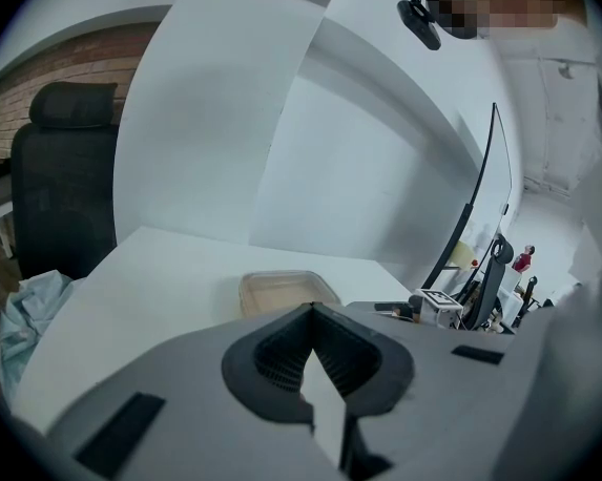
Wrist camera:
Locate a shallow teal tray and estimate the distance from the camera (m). Not in the image
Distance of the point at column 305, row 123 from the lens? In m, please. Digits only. 0.472
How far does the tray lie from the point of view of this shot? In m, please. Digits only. 0.308
